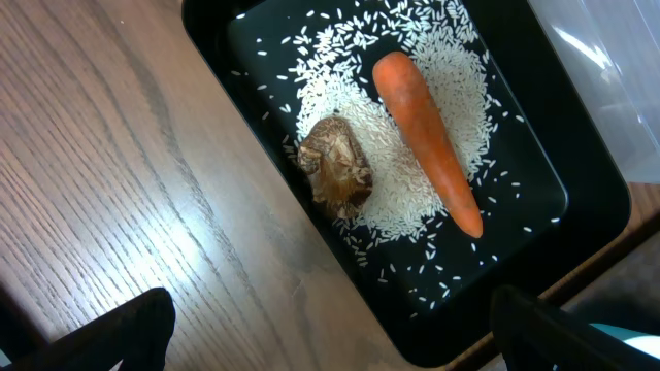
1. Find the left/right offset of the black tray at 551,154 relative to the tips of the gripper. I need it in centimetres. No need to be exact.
Around 17 cm right.
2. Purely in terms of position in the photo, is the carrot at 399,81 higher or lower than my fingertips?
In the photo, the carrot at 399,81 appears higher than the fingertips.
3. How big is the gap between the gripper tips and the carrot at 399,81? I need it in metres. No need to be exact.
Roughly 0.15 m.
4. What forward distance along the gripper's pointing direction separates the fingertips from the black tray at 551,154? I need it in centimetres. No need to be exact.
17 cm or so.
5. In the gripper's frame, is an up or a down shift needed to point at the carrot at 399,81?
Go up.
